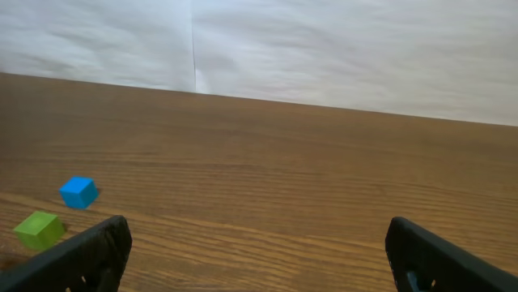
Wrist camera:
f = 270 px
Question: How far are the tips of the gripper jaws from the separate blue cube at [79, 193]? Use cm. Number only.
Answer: 30.2

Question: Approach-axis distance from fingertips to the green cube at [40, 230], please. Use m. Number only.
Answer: 0.113

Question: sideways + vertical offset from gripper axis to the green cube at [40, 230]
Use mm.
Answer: left 217; down 120

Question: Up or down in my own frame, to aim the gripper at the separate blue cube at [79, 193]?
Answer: down

